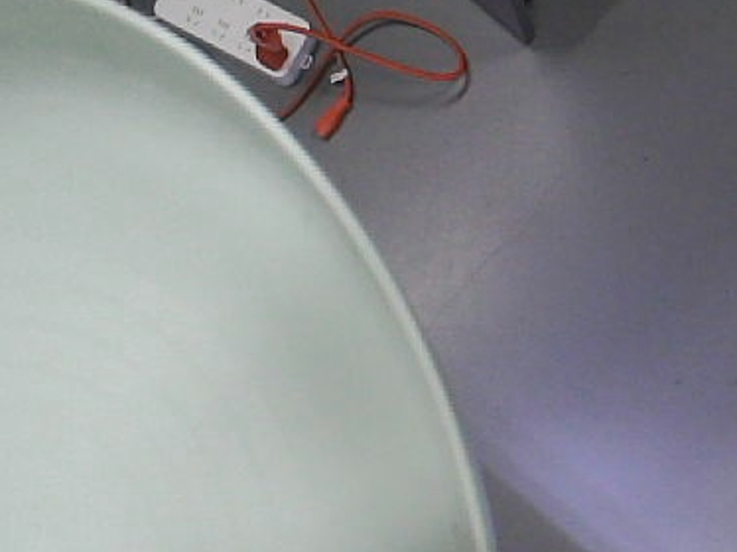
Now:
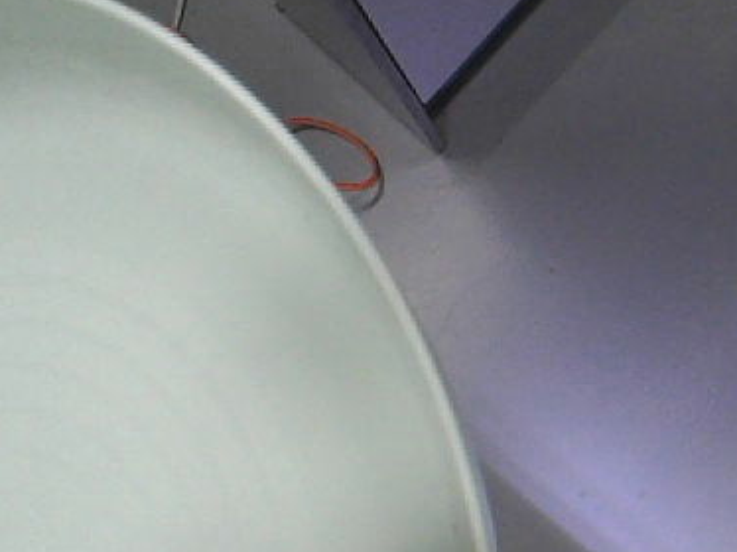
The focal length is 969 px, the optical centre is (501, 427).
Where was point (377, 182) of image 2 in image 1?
[463, 75]
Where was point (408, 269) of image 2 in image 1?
[496, 160]
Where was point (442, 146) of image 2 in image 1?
[529, 36]
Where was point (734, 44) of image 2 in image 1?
out of view
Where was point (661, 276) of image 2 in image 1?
out of view
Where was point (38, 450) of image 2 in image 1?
moved
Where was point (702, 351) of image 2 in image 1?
out of view
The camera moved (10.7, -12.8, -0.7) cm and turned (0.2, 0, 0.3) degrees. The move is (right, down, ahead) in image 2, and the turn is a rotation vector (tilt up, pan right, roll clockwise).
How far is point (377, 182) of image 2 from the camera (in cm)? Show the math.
Match in image 1: (463, 75)
Lens distortion: small
With the camera's turn undone = (463, 75) rotated by (-0.2, 0, -0.3) degrees = (461, 79)
Disparity in y = 79 - 182 = -103 px
Pixels from centre = 79 - 427 = -348 px
Depth = (focal length × move down - pixels from centre × move ahead) / disparity = (969 × (-12.8) - (-348) × (-0.7)) / (-103) = (-12403.2 - 243.6) / (-103) = -12646.8 / (-103) = 122.8 cm
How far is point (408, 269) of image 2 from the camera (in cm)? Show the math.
Match in image 1: (496, 160)
Lens distortion: small
With the camera's turn undone = (496, 160) rotated by (-0.2, 0, -0.3) degrees = (495, 164)
Disparity in y = 164 - 269 = -105 px
Pixels from centre = 164 - 427 = -263 px
Depth = (focal length × move down - pixels from centre × move ahead) / disparity = (969 × (-12.8) - (-263) × (-0.7)) / (-105) = (-12403.2 - 184.1) / (-105) = -12587.3 / (-105) = 119.9 cm
